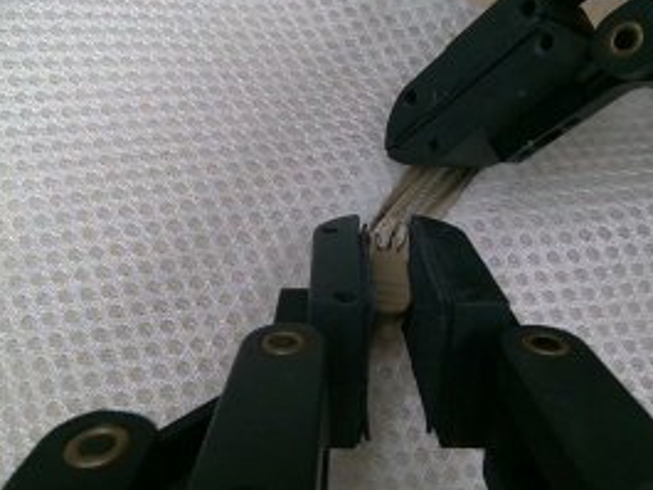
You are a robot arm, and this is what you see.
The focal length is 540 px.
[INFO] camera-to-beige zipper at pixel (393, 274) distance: 9.8 centimeters.
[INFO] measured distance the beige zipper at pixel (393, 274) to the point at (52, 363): 6.8 centimeters.
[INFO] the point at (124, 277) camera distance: 11.2 centimeters.
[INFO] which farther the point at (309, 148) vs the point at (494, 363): The point at (309, 148).
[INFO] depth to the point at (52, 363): 10.5 centimeters.
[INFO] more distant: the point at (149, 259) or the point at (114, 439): The point at (149, 259).
